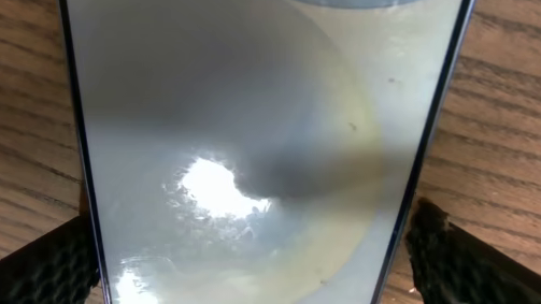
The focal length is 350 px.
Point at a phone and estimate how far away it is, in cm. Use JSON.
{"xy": [266, 29], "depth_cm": 7.1}
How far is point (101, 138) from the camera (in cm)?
8.1
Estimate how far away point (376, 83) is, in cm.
7.6
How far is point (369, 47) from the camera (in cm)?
7.3
